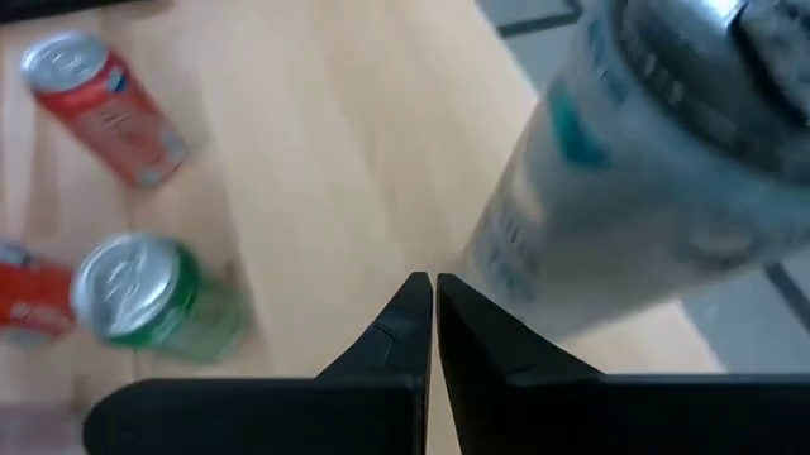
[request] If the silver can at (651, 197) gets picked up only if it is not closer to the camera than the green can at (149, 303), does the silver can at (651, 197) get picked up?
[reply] No.
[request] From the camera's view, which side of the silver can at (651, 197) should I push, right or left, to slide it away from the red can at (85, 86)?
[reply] Left.
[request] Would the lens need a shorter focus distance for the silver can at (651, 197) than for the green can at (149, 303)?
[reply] Yes.
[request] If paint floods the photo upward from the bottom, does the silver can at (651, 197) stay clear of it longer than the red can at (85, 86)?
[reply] No.
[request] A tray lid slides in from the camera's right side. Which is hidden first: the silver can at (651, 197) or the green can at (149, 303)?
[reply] The silver can.
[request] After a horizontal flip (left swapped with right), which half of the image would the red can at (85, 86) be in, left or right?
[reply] Right.
